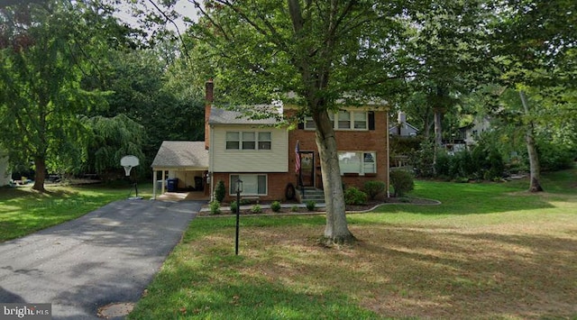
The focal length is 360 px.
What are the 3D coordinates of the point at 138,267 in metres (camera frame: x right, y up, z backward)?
(-3.03, -2.16, -7.20)

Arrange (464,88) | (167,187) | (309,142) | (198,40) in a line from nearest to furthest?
(464,88), (198,40), (309,142), (167,187)

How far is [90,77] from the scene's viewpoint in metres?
10.9

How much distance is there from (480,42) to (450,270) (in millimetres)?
4955

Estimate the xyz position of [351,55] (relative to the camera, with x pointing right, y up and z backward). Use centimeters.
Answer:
(170, 284, -970)

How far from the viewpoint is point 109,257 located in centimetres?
804

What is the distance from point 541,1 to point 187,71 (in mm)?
10077

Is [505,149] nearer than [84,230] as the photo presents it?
No

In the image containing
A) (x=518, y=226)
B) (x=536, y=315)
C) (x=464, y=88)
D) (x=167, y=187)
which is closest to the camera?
(x=536, y=315)

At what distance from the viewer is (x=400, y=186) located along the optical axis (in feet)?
65.0

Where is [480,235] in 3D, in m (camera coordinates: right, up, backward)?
(5.62, -2.21, -10.44)

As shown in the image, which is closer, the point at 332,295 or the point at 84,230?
the point at 332,295

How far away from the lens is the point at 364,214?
15375 mm

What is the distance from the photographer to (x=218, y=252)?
8.30 m

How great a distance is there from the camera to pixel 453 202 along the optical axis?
19.3 meters

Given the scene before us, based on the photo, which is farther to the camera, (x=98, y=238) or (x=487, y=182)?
(x=487, y=182)

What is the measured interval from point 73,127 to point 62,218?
13392mm

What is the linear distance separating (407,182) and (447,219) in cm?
609

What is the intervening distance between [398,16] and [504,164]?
2805 cm

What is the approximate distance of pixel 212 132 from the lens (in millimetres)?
19203

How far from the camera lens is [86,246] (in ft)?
30.1

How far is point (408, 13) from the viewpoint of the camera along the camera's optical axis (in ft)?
27.4

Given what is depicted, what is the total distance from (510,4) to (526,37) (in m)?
0.74
